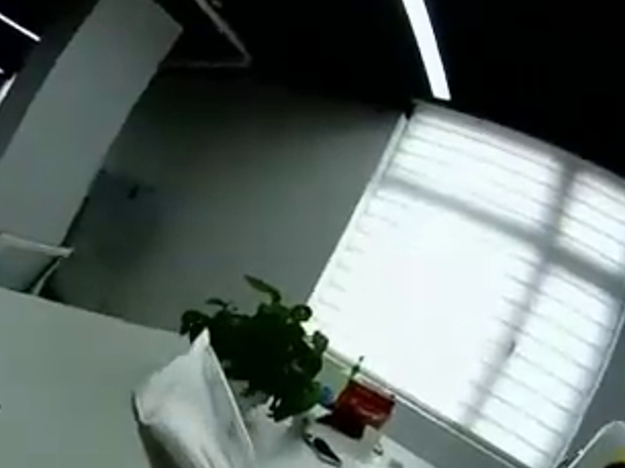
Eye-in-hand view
Is the separation between point (527, 164) and the camera under 1 m?
a: Yes
b: No
Answer: b
Let me know the depth of point (82, 231).
a: 3.50 m
b: 1.68 m
c: 2.43 m
Answer: a
How far would I have to move to get from point (113, 21) to point (342, 238) in a straight line?
a: 1.39 m
b: 2.14 m
Answer: b
I need to know which of point (84, 209) and point (342, 238) is farther from the camera.
a: point (84, 209)
b: point (342, 238)
Answer: a
